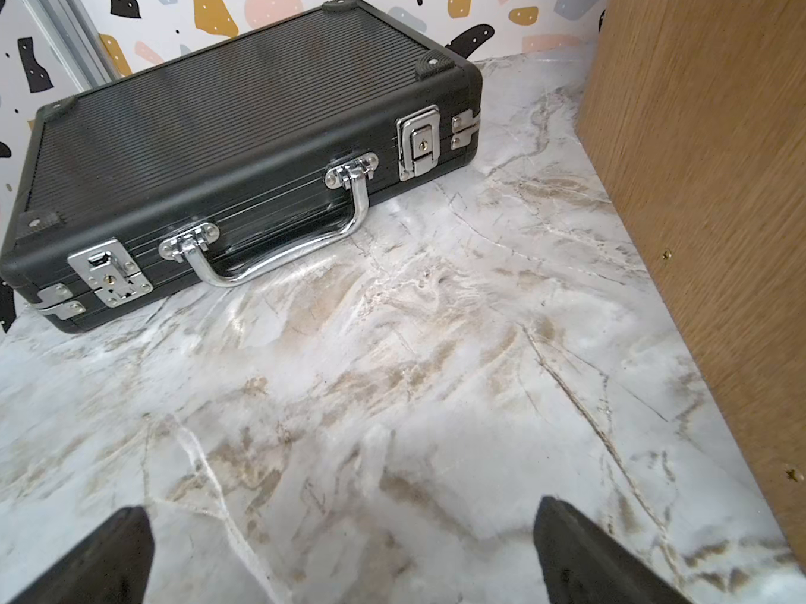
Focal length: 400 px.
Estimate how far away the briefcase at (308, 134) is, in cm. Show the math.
Actual size ≈ 28.5 cm
Edge pixels: (2, 247), (479, 72)
Size in the image = sqrt((479 - 2)^2 + (247 - 72)^2) = 508 px
Depth = focal length * actual size / size in the image = 400 * 28.5 / 508 = 22.4 cm
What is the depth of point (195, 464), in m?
0.19
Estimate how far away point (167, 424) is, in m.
0.21
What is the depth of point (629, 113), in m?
0.21
